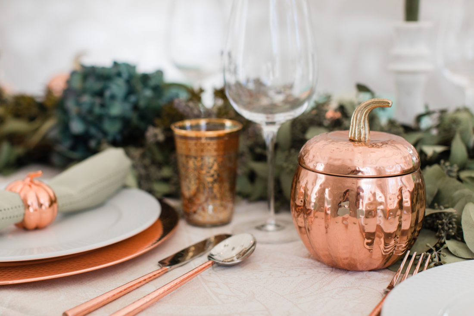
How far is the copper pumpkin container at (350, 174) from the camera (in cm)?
39.6
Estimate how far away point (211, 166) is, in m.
0.56
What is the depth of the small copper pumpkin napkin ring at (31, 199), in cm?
50.0
